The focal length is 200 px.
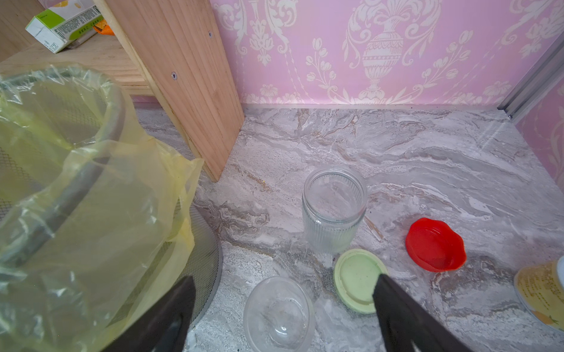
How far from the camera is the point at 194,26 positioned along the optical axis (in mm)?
313

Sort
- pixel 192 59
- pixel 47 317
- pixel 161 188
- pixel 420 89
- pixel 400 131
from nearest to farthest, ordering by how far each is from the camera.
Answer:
1. pixel 47 317
2. pixel 161 188
3. pixel 192 59
4. pixel 400 131
5. pixel 420 89

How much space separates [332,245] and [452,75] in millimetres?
484

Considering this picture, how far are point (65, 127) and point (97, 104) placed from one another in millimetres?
61

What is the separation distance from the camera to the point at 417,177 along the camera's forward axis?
15.46 inches

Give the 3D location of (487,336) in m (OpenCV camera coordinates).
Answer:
(0.261, 0.191, 0.258)

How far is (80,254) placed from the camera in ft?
0.333

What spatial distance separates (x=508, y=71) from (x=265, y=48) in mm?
545

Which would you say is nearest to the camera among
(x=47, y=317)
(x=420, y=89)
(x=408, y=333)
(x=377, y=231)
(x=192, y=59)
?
(x=408, y=333)

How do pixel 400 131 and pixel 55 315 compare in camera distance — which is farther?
pixel 400 131

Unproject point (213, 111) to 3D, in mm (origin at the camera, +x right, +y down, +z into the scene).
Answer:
(-134, -118, 390)

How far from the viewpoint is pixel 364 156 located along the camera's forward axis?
43.4 centimetres

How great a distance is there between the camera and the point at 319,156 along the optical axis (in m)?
0.447

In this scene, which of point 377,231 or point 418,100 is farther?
point 418,100

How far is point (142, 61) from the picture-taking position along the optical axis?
0.774ft

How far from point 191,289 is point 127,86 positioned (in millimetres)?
297

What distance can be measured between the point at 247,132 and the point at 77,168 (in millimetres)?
419

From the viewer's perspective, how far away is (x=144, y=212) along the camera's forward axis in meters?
0.129

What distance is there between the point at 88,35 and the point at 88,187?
475 millimetres

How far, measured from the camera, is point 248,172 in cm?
44.2

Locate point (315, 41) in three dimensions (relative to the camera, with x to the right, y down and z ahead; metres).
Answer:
(0.076, -0.284, 0.449)

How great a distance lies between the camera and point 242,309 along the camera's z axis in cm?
30.2

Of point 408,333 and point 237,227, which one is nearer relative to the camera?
point 408,333
